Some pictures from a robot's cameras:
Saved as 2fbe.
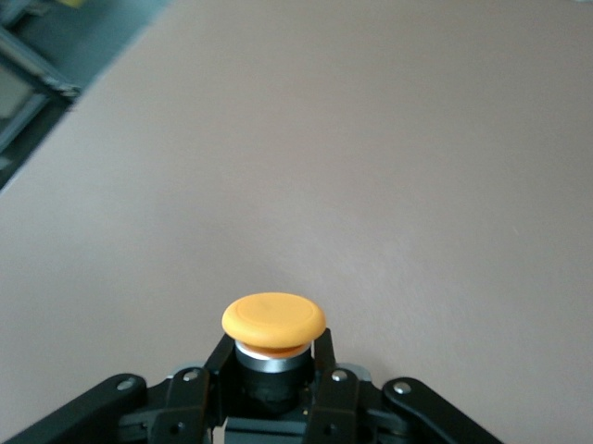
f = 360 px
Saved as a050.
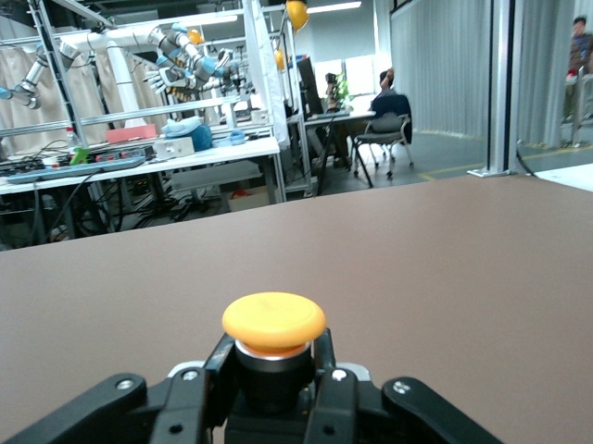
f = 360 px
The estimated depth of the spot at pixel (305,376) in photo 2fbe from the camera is 5 in.
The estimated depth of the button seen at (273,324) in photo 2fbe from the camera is 5 in.
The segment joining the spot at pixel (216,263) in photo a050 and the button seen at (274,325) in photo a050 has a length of 13 in.
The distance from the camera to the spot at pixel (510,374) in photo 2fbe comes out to 9 in.
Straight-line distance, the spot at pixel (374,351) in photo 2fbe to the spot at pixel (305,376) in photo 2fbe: 6 in.
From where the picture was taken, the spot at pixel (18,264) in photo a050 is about 21 in away.
